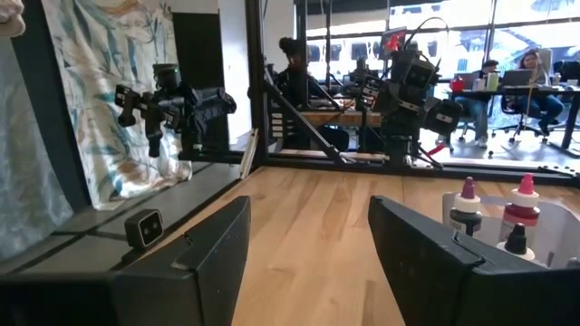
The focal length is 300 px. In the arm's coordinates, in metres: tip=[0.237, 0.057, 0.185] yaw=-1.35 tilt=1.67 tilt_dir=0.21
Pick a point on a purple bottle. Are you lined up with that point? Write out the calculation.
Purple bottle: pixel (466, 216)
Spot straight below the gripper: below the image
Offset right in the image: about 0.193 m
Offset up in the image: about 0.219 m
Image right, in the arm's axes = (cos(yaw), sin(yaw)) = (cos(-1.35), sin(-1.35)) = (0.219, -0.976)
Image up, in the arm's axes = (-sin(yaw), cos(yaw)) = (0.976, 0.219)
Move = offset right * image right + offset up * image up = 0.193 * (0.219, -0.976) + 0.219 * (0.976, 0.219) = (0.256, -0.140) m
New position = tip + move = (0.237, 0.057) + (0.256, -0.140) = (0.493, -0.083) m
Length of the move = sqrt(0.256^2 + (-0.140)^2) = 0.292 m
Lined up (within 0.02 m)? 0.292 >= 0.02, so no
